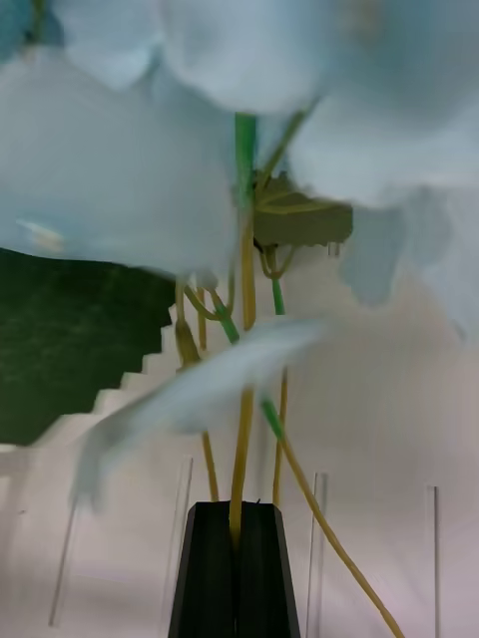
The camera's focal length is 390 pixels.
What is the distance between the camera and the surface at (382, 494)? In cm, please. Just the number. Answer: 16.6
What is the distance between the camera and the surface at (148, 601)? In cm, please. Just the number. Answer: 16.2
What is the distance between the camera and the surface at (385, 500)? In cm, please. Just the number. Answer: 16.5
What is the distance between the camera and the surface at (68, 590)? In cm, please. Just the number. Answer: 16.4
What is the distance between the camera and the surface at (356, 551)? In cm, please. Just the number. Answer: 16.1
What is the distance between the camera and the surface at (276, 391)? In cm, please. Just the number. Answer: 18.1
